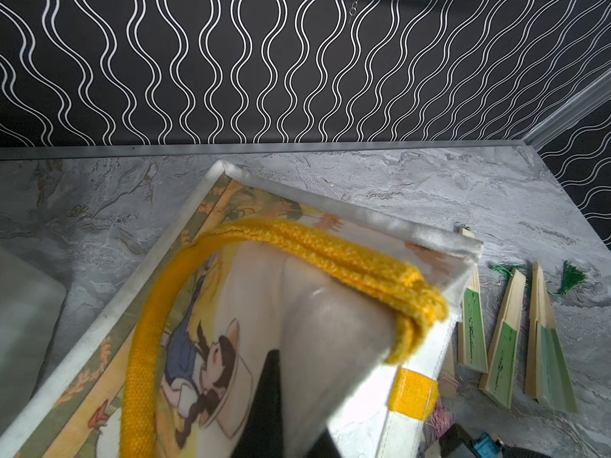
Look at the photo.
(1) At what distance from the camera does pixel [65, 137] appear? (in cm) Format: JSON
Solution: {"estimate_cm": 36.2}
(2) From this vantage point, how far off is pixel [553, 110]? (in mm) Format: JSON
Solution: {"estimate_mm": 620}
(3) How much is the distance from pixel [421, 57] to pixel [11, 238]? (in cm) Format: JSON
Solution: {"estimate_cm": 62.0}
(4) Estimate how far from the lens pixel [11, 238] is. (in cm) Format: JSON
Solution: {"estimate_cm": 29.0}
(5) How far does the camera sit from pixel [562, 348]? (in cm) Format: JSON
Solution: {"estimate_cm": 43.2}
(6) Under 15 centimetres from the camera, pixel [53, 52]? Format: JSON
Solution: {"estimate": false}
